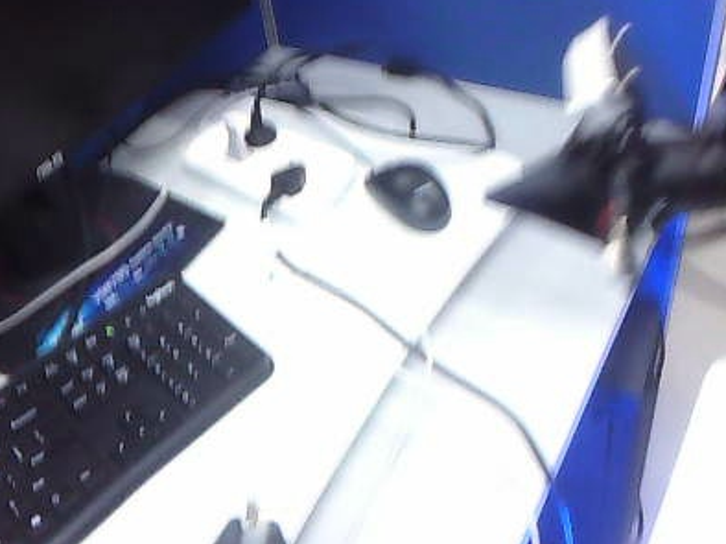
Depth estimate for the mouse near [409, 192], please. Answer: 79.9 centimetres
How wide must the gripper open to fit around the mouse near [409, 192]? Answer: 5.7 centimetres
